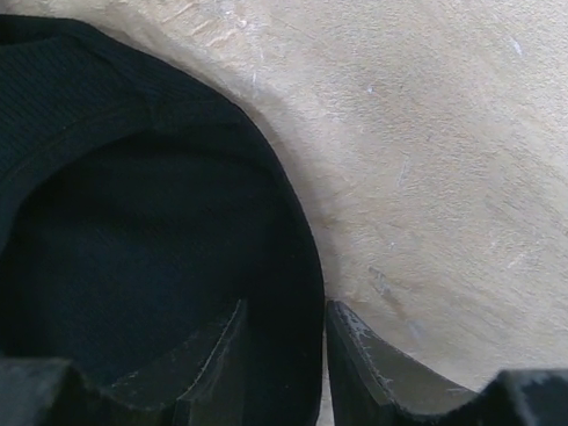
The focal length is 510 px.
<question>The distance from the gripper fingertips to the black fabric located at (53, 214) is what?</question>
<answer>7.9 cm</answer>
